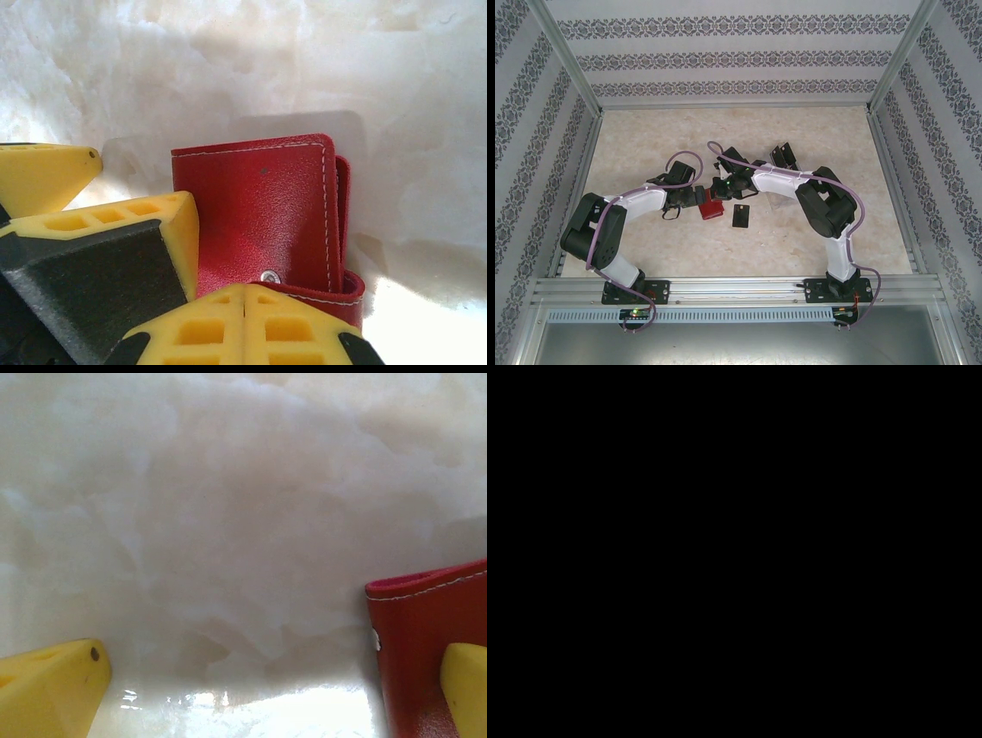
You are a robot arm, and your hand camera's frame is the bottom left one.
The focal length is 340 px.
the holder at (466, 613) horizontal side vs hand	Right.
